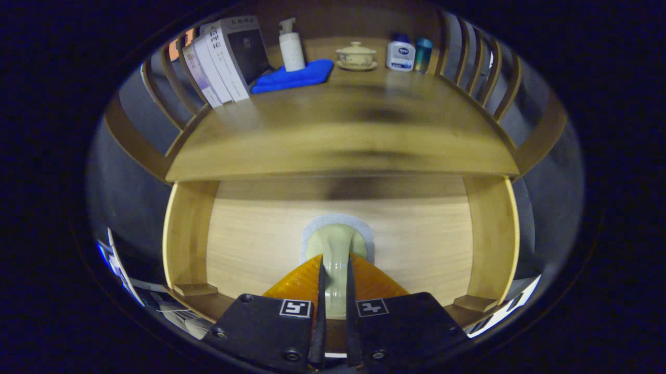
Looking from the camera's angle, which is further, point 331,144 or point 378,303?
point 331,144

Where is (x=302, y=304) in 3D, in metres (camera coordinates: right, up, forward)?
(-0.017, -0.063, 0.060)

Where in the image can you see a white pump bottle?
[291, 45]

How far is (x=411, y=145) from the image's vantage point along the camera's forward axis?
152mm

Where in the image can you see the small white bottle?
(400, 55)

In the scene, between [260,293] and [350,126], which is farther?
[260,293]

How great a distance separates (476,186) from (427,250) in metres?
0.147

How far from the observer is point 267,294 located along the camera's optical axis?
7.0cm

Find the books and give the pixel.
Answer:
[221,62]

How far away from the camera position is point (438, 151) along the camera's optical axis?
0.148 meters

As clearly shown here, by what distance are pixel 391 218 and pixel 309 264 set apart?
0.527ft

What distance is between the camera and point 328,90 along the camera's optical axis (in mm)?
214

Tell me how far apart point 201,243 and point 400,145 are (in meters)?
0.368

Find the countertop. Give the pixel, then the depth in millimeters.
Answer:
(338, 140), 158 millimeters

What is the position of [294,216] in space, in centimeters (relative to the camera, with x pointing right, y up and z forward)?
(-6.7, -4.9, 25.3)

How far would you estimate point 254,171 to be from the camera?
0.147 m

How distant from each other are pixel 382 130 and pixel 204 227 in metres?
0.350

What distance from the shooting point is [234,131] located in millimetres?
184

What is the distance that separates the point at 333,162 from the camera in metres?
0.146

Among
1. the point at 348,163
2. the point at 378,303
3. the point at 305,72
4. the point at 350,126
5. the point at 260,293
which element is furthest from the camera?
the point at 305,72

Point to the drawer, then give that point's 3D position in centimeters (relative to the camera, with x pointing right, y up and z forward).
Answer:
(264, 228), at (-11.9, -7.3, 24.6)

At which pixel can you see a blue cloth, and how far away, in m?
[294, 77], 0.222 m

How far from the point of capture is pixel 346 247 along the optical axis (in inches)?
5.50
